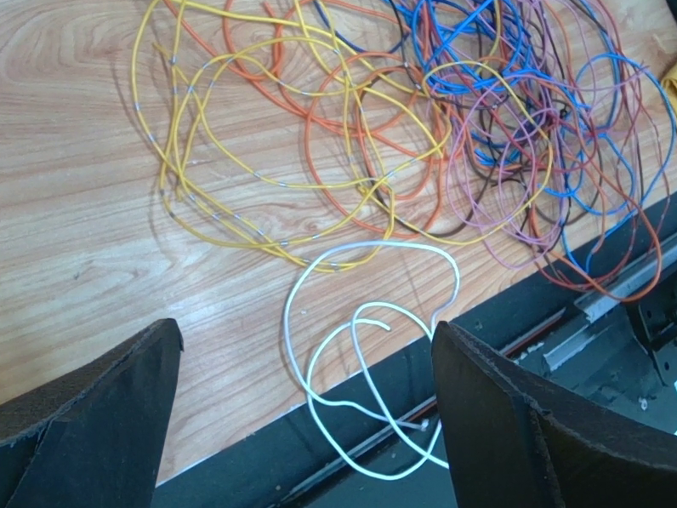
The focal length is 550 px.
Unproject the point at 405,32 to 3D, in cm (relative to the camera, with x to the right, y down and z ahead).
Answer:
(3.8, -12.7, 32.4)

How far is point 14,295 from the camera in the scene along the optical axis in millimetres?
191

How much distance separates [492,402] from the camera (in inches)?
3.99

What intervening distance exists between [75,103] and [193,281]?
0.279ft

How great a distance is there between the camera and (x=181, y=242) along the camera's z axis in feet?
0.754

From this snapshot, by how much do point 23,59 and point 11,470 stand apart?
0.636 ft

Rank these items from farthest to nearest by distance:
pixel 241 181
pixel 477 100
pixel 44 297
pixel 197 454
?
pixel 477 100 > pixel 241 181 > pixel 197 454 > pixel 44 297

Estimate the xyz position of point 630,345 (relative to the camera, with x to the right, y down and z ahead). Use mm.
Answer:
(207, 65, 401)

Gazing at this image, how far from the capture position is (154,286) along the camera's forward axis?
220mm

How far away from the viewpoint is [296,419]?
0.250 m

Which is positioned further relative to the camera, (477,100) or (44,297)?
(477,100)

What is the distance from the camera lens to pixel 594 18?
447 mm

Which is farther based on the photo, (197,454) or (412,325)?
(412,325)

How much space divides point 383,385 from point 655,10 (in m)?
0.453

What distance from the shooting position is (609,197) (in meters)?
0.417

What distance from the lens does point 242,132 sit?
25.5 centimetres

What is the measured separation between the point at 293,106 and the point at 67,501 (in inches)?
8.85

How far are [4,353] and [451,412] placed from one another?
154mm

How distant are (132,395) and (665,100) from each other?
0.524 meters

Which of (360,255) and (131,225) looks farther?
(360,255)

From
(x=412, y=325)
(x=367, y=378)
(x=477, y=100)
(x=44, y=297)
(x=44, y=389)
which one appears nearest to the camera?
(x=44, y=389)

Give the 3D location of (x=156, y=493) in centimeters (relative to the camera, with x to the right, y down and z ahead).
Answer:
(-7.2, 9.5, 21.1)

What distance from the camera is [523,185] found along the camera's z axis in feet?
1.175
